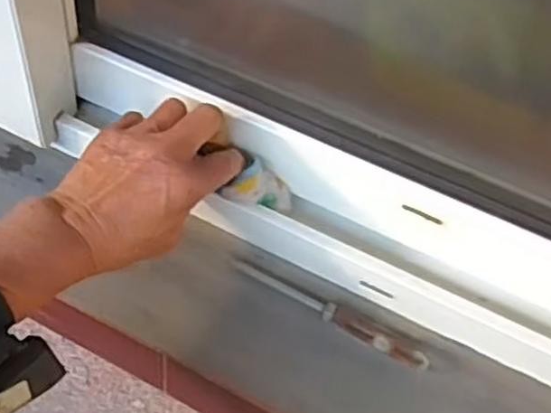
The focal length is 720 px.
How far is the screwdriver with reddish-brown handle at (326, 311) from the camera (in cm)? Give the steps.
Edges: (234, 260), (430, 363)
True size ≈ 14.7 cm
Size in the image = √((430 − 234)² + (363 − 260)²) = 221 px
Distance from the camera = focal length × true size / size in the image = 720 × 14.7 / 221 = 47.9 cm
